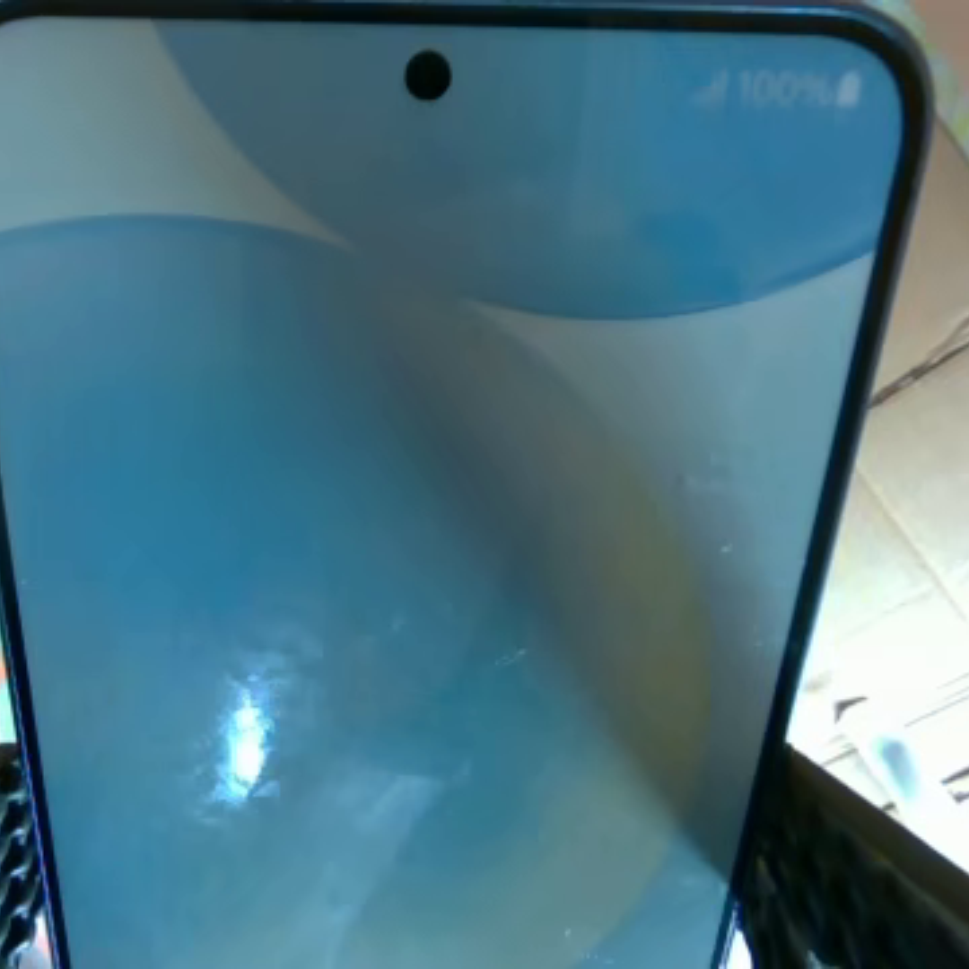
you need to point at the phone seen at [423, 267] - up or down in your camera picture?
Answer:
Up.
